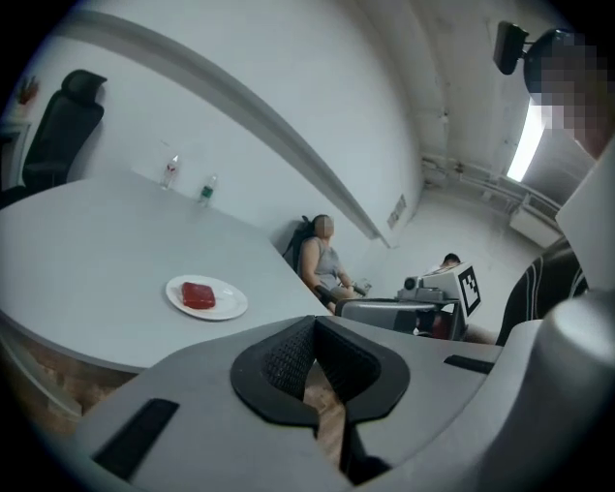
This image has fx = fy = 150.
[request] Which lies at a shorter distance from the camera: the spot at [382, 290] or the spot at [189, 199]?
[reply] spot at [189, 199]
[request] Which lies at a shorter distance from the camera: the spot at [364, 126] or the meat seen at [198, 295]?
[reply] meat seen at [198, 295]
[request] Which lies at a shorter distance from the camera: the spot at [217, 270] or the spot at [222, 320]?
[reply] spot at [222, 320]
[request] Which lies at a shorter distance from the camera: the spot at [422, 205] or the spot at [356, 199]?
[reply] spot at [356, 199]
